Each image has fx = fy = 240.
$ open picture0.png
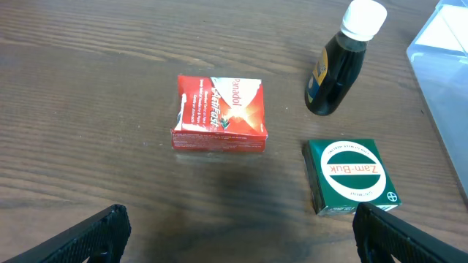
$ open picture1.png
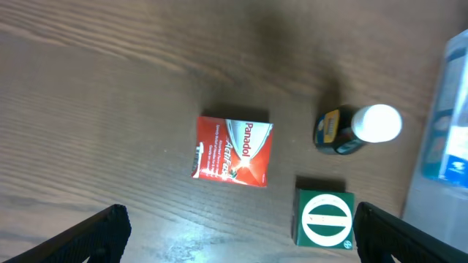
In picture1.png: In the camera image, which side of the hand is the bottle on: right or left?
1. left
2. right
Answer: 2. right
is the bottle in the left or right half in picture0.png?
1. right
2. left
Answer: 1. right
